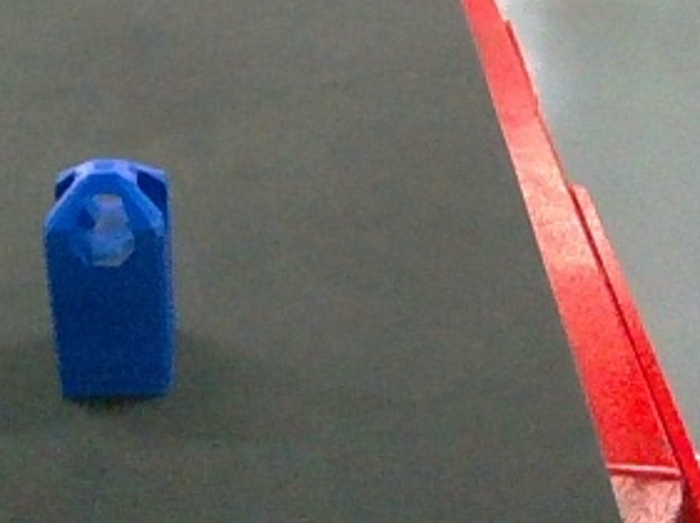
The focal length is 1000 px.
How much is the width of the upright small bright-blue plastic block seen at 113,280?
(a) 7.5 cm (b) 4.6 cm (c) 19.8 cm (d) 12.2 cm
=> b
So how far away from us is the upright small bright-blue plastic block seen at 113,280 in this picture?
(a) 70.4 cm (b) 37.2 cm (c) 19.7 cm
=> b
